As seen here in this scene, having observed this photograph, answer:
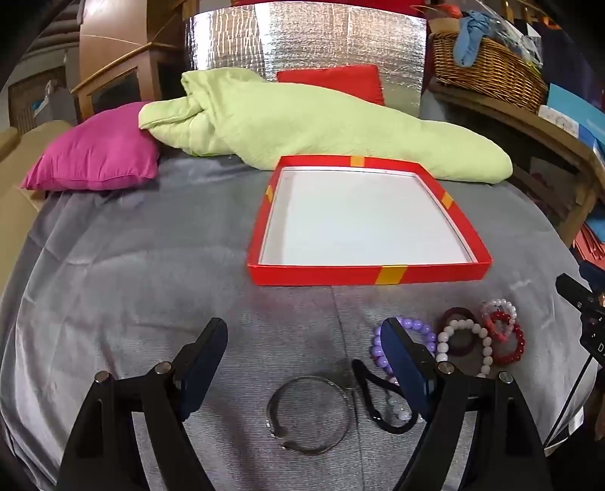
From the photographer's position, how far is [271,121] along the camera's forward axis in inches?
14.16

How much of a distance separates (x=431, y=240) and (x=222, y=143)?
15.36 inches

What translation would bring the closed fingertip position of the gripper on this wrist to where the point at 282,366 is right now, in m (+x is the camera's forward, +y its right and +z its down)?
(0.036, -0.015, 0.048)

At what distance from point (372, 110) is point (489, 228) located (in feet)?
1.027

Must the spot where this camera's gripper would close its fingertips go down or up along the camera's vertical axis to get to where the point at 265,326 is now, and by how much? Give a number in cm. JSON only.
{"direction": "down", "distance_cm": 2.3}

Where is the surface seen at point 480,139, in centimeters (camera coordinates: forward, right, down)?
(38.7, 43.6, -29.4)

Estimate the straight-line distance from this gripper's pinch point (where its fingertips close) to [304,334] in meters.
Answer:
0.063

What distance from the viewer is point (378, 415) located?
0.134m

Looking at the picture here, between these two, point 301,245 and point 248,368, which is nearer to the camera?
point 248,368

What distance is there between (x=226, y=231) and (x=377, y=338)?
0.222 meters

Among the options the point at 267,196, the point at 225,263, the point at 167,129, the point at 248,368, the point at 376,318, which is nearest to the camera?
the point at 248,368

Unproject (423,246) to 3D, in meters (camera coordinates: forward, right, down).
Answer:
(0.251, 0.145, -0.015)

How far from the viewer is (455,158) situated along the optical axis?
0.386 m

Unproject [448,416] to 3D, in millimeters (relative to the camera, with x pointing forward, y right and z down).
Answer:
(45, 42, 45)

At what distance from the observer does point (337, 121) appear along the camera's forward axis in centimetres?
37.3

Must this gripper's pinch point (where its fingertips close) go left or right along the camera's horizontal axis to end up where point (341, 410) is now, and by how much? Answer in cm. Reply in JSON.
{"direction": "right", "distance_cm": 2.9}

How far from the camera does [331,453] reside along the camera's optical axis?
11.7 cm

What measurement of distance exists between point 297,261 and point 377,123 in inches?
13.28

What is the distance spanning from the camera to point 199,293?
8.57 inches

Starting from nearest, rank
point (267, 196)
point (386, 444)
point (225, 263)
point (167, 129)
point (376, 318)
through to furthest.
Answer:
point (386, 444)
point (376, 318)
point (225, 263)
point (267, 196)
point (167, 129)

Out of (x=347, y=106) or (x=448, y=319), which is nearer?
(x=448, y=319)

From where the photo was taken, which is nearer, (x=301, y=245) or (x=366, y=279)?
(x=366, y=279)

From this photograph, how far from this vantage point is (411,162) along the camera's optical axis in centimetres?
38.4

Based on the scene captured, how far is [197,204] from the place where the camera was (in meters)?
0.351

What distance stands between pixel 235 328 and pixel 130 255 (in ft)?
0.681

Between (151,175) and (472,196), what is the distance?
65.7 cm

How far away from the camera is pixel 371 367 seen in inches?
6.38
